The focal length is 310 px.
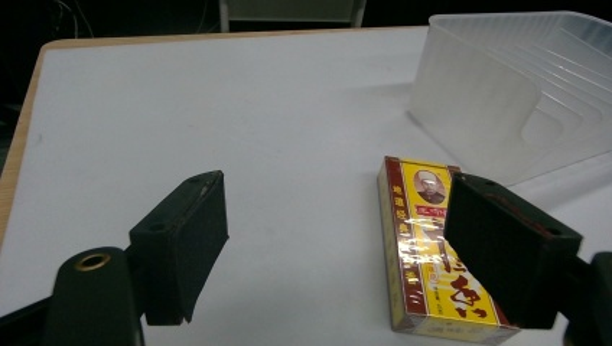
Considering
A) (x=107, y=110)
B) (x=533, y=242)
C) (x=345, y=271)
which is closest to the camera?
(x=533, y=242)

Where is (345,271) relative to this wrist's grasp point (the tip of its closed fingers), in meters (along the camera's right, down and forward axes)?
(0.015, 0.054, 0.081)

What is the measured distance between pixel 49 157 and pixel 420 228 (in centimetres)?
26.9

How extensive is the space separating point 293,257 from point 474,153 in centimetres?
17.5

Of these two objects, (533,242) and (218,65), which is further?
(218,65)

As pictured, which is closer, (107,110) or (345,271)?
(345,271)

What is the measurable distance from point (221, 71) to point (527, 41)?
34.7cm

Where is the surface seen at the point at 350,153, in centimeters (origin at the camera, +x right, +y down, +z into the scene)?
(3.8, -1.7, 27.5)

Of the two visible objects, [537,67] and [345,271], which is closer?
[345,271]

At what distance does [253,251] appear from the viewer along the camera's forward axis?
7.73 inches

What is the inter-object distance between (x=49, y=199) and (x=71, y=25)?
1.71 meters

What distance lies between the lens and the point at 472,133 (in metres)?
0.26

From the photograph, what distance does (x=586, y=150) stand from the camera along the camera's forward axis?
290mm

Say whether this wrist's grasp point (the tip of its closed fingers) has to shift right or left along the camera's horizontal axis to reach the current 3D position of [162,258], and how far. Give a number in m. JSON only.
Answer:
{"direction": "left", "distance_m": 0.039}

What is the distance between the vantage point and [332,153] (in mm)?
272

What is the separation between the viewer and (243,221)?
212mm

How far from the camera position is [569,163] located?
0.978 feet

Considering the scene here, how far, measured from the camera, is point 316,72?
374 millimetres

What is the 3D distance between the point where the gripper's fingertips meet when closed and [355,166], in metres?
0.15

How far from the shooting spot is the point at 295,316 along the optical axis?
172 millimetres

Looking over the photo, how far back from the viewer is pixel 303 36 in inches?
17.60

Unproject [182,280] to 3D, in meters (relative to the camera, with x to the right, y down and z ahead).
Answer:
(-0.027, 0.023, 0.068)

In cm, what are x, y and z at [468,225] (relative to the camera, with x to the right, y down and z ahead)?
(4.7, 1.5, 9.0)

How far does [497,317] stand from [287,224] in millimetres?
129

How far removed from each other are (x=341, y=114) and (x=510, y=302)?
0.26 metres

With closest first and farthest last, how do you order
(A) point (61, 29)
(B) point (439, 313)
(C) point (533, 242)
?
(C) point (533, 242) → (B) point (439, 313) → (A) point (61, 29)

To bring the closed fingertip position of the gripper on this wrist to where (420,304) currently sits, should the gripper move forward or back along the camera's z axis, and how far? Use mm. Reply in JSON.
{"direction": "forward", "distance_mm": 43}
